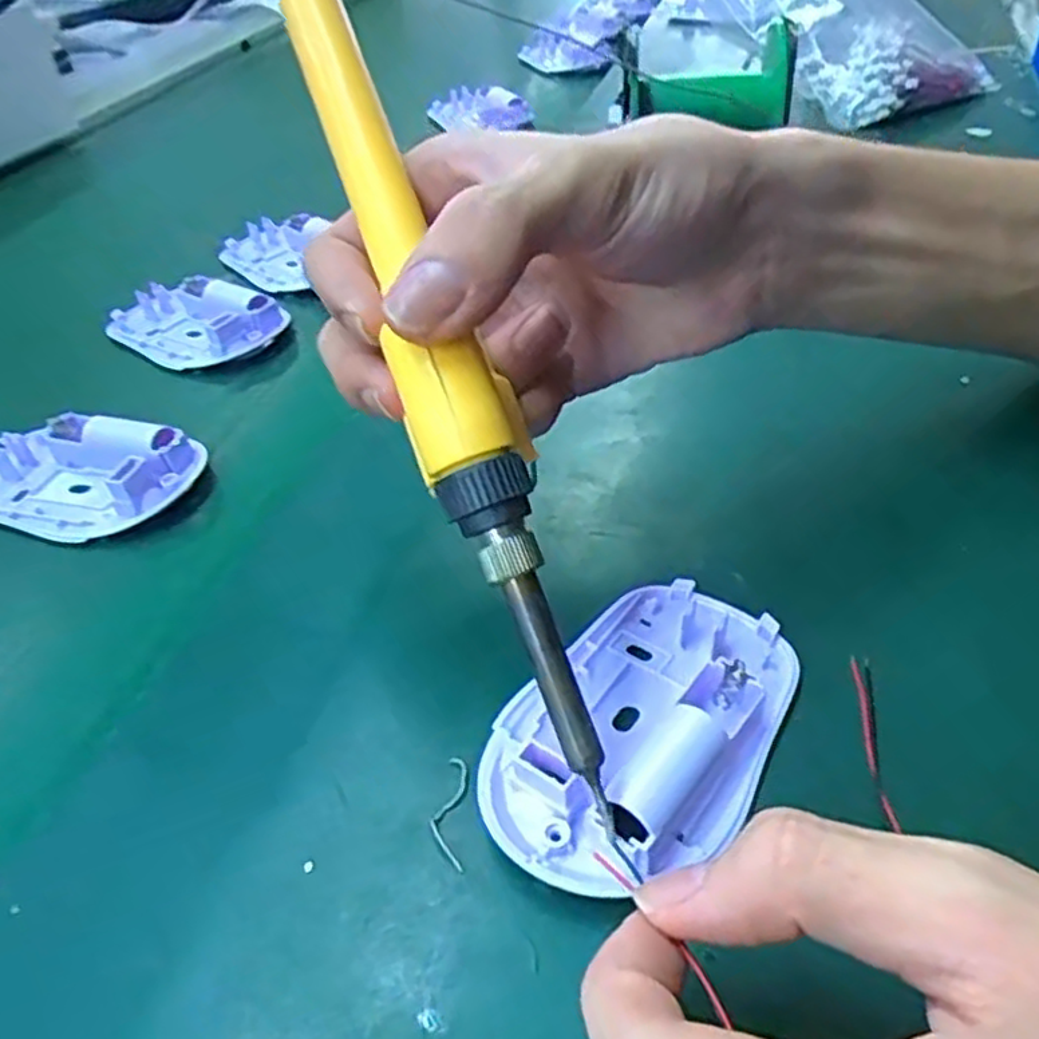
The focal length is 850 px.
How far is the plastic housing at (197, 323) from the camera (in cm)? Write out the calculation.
Endpoints: (108, 337), (283, 307)
Physical size ≈ 8.4 cm
Apparent size = √((283 - 108)² + (337 - 307)²) = 178 px
Depth = focal length · physical size / apparent size = 850 · 8.4 / 178 = 40.1 cm
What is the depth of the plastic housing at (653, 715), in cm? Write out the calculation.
Endpoints: (521, 869), (774, 619)
Physical size ≈ 8.9 cm
Apparent size = √((774 - 521)² + (869 - 619)²) = 356 px
Depth = focal length · physical size / apparent size = 850 · 8.9 / 356 = 21.2 cm
